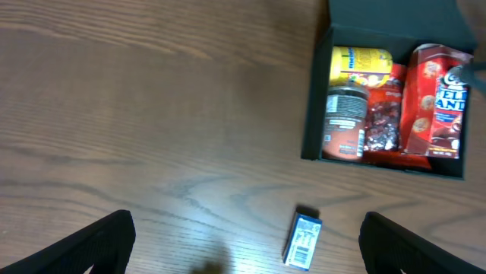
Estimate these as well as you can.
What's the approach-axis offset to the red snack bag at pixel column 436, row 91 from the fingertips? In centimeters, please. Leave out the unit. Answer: 23.6
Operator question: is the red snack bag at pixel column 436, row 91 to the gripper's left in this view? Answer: No
